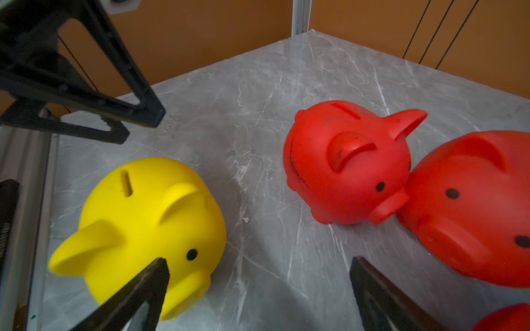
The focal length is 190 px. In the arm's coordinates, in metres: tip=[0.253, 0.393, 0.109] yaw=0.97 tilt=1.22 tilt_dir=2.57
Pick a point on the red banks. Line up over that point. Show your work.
Red banks: pixel (347, 163)
Where the gripper would land: (267, 302)
Gap right in the picture ≈ 0.064 m
Gap up in the picture ≈ 0.066 m
Picture right, in the arm's axes = (cos(yaw), sin(yaw)) = (cos(0.97), sin(0.97)) = (0.565, 0.825)
Picture up, in the arm's axes = (-sin(yaw), cos(yaw)) = (-0.825, 0.565)
Move = gap right × picture right + gap up × picture up = 0.064 × (0.565, 0.825) + 0.066 × (-0.825, 0.565) = (-0.018, 0.090) m
Target = tip + move = (0.253, 0.393) + (-0.018, 0.090) = (0.235, 0.483) m
Length of the move = √((-0.018)² + 0.090²) = 0.092 m
Lined up to begin with (within 0.02 m)? 0.092 ≥ 0.02, so no
